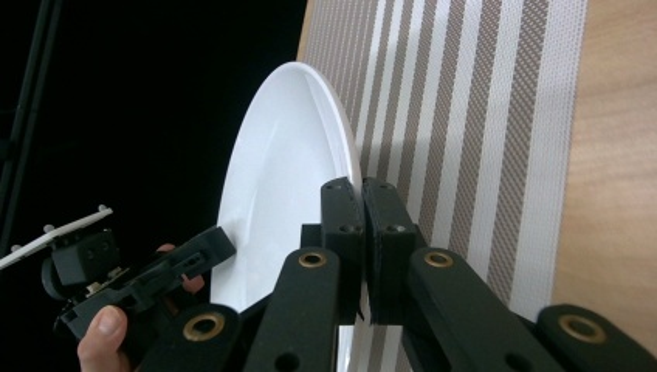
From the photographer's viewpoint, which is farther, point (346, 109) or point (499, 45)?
point (346, 109)

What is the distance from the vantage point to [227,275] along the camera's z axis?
24.8 centimetres

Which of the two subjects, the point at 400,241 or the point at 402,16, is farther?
the point at 402,16

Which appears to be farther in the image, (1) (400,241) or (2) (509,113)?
(2) (509,113)

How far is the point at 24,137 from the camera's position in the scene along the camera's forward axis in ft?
2.52

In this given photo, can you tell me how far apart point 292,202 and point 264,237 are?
4.4 centimetres

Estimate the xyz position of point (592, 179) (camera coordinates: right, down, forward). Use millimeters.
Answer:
(90, -2, 114)

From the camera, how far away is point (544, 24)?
139 mm

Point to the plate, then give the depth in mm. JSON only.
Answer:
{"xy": [287, 179], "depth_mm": 189}

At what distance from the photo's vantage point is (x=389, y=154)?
21.6 cm

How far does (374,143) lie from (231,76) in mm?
870

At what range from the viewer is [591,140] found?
4.58 inches

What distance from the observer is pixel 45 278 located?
0.24 m

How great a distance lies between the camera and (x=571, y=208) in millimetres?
118

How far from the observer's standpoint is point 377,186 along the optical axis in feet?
0.32

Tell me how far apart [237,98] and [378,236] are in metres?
1.01

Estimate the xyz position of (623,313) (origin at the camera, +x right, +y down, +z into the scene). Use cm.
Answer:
(8.9, 3.9, 10.1)

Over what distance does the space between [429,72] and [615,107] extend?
0.10m
